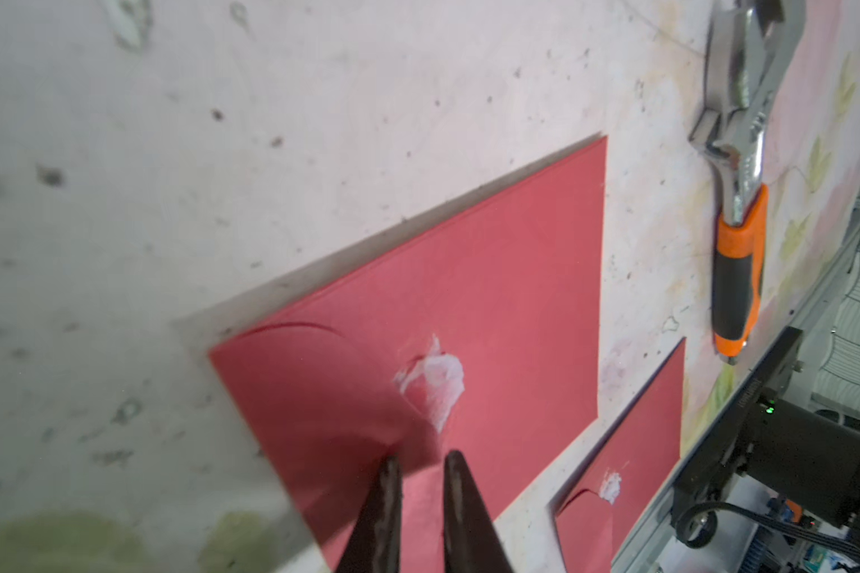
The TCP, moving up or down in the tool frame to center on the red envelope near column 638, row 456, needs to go 89 millimeters down.
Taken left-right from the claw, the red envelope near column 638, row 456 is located 115 millimeters right.
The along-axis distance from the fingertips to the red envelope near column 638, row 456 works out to 73 millimeters.
